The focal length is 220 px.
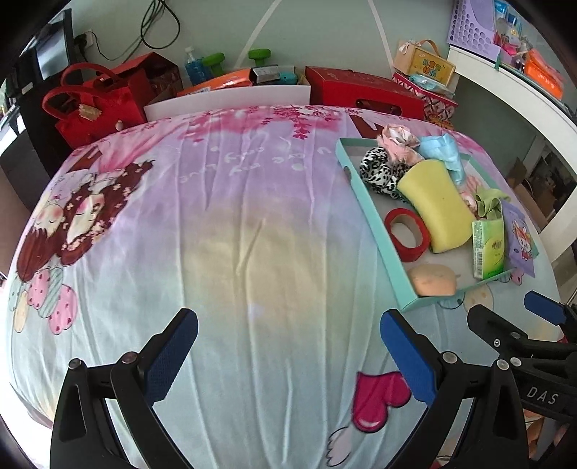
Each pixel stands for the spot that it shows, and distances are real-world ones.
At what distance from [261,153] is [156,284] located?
0.220 meters

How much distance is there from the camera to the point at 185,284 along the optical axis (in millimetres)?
178

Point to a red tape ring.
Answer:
[406,233]

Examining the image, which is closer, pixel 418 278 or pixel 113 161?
pixel 418 278

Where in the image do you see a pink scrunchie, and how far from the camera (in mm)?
[397,139], 220 mm

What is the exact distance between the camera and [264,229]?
21.4 cm

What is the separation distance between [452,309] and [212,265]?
9.25 inches

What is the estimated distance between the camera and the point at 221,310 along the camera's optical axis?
0.550 ft

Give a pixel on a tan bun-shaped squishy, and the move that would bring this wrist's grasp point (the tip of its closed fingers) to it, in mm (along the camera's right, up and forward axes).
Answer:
(435, 280), offset (116, 10, 14)

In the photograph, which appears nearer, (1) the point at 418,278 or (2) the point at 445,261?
(1) the point at 418,278

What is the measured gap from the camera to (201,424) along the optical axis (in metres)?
0.115

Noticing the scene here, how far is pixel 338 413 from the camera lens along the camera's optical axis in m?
0.125

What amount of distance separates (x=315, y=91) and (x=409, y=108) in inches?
11.24

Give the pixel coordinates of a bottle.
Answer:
(193, 67)

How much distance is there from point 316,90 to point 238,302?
1.990ft

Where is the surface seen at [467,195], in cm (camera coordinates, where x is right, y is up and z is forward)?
(21.8, 6.4, 19.7)

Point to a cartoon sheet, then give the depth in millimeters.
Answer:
[224, 224], 217 millimeters

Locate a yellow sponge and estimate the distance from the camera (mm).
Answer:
(438, 202), 186 mm

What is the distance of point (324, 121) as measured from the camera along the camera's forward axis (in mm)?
366

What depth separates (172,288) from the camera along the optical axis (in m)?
0.175

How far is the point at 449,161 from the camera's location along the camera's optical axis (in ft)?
0.605

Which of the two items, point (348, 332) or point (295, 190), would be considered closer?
point (348, 332)

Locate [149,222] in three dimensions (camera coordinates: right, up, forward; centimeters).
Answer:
(-15.6, 3.0, 21.5)
